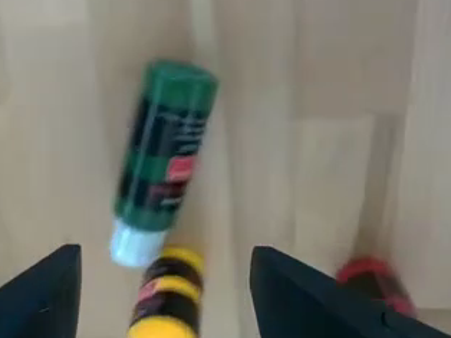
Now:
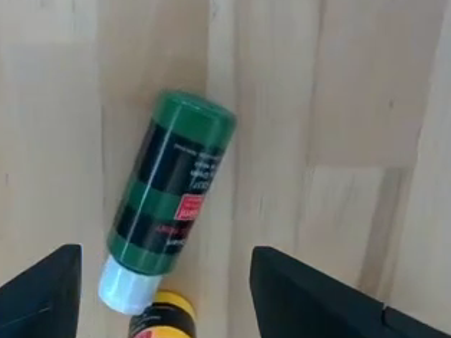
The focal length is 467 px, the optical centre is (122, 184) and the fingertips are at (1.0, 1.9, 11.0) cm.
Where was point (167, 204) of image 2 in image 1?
[161, 167]
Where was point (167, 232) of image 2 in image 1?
[164, 192]
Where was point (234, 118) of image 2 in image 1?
[217, 81]
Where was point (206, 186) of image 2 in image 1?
[194, 147]
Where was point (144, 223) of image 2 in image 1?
[142, 187]
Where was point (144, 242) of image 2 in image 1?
[144, 203]
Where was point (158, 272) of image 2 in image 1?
[162, 228]
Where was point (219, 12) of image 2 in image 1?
out of view
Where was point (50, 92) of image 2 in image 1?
[52, 71]
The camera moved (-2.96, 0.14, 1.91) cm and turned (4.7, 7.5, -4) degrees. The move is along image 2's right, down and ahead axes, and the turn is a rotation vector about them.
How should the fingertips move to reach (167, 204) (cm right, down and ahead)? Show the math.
Match in image 1: (161, 167)
Lens distortion: small
Without the rotation = (161, 167) rotated by (-4.7, -7.5, 4) degrees = (100, 206)
Parallax in x = 100 - 167 = -67 px
Pixels from centre = 100 - 122 = -22 px
Depth = (focal length * move right - pixels from centre * move ahead) / parallax = (467 * (-2.96) - (-22) * 1.91) / (-67) = (-1382.32 - (-42.02)) / (-67) = -1340.3 / (-67) = 20.0 cm
Right of the camera = (x - centre x) * depth / focal length = (167 - 122) * 20.0 / 467 = 1.9 cm
Down from the camera = (y - centre y) * depth / focal length = (204 - 184) * 20.0 / 467 = 0.9 cm
From the fingertips = (right, down, depth) - fingertips = (1.9, 0.9, 20.0) - (1.0, 1.9, 11.0) = (0.9, -1.0, 9.0) cm
Between the fingers? no
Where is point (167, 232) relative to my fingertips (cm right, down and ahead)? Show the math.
Match in image 1: (164, 192)
Lens distortion: small
Without the rotation = (164, 192) rotated by (-4.7, -7.5, 4) degrees = (101, 231)
Parallax in x = 101 - 167 = -66 px
Pixels from centre = 101 - 122 = -21 px
Depth = (focal length * move right - pixels from centre * move ahead) / parallax = (467 * (-2.96) - (-21) * 1.91) / (-66) = (-1382.32 - (-40.11)) / (-66) = -1342.21 / (-66) = 20.3 cm
Right of the camera = (x - centre x) * depth / focal length = (167 - 122) * 20.3 / 467 = 2.0 cm
Down from the camera = (y - centre y) * depth / focal length = (232 - 184) * 20.3 / 467 = 2.1 cm
From the fingertips = (right, down, depth) - fingertips = (2.0, 2.1, 20.3) - (1.0, 1.9, 11.0) = (1.0, 0.2, 9.3) cm
Between the fingers? no
